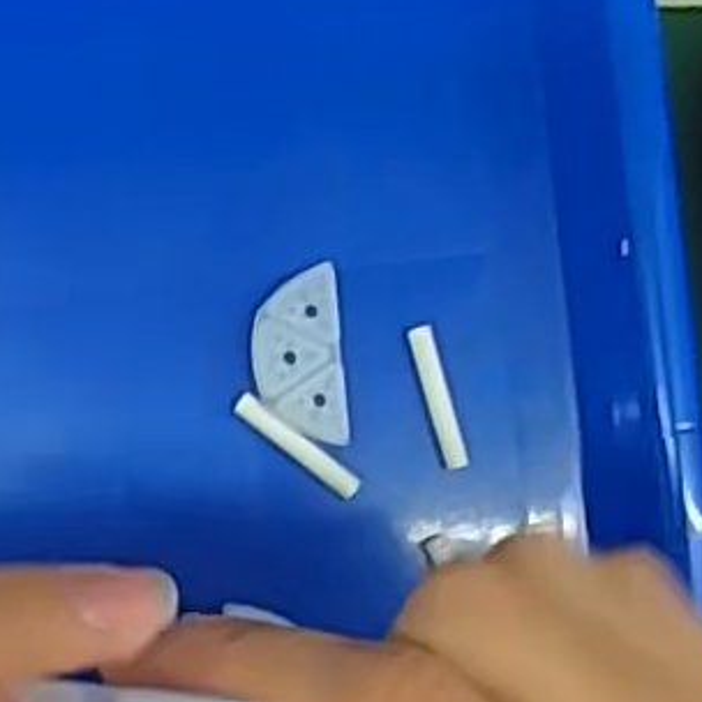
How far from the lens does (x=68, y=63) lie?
31.2 cm

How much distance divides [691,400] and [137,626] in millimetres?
161

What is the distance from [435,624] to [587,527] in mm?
137

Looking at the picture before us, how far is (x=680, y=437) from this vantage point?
30.0cm

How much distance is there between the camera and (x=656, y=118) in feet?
0.997

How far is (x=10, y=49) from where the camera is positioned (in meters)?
0.310

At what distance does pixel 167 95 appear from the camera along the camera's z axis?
316mm

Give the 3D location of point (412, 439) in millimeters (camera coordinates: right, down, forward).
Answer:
(14, 21, 316)

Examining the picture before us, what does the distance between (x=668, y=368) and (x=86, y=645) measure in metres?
0.168

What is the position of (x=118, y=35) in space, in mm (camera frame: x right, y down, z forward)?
(-53, -70, 314)

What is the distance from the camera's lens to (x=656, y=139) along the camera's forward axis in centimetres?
30.4

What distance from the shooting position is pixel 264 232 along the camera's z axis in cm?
31.9

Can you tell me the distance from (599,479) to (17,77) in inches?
6.28

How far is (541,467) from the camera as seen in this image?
1.063ft

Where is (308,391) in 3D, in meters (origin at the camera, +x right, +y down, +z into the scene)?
(-0.010, 0.009, 0.307)

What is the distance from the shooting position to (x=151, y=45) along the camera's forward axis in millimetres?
315

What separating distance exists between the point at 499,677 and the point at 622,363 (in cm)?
14.0
